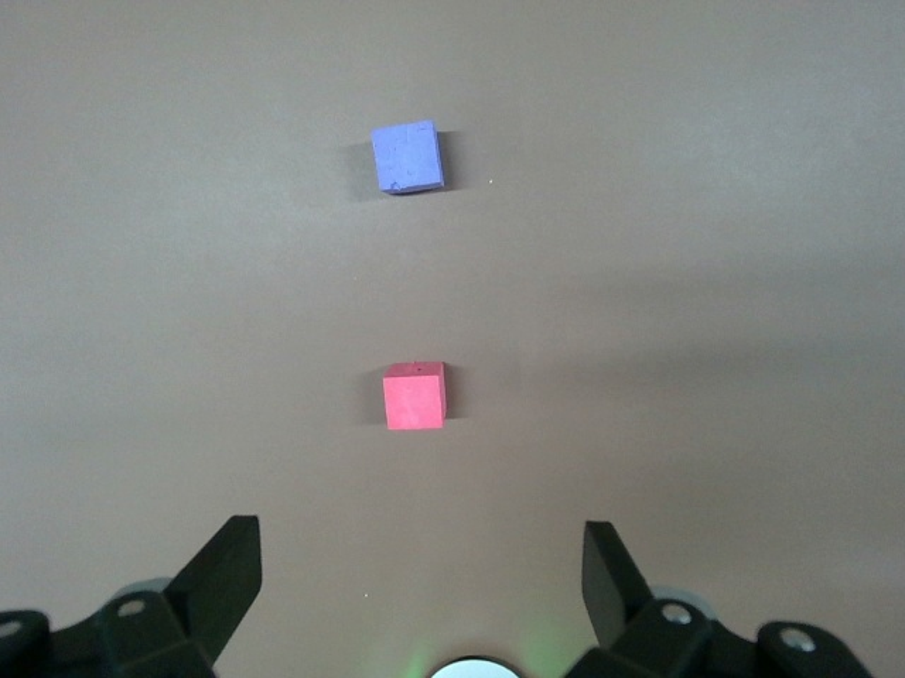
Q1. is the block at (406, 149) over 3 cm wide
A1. yes

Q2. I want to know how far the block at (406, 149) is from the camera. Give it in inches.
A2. 20.8 in

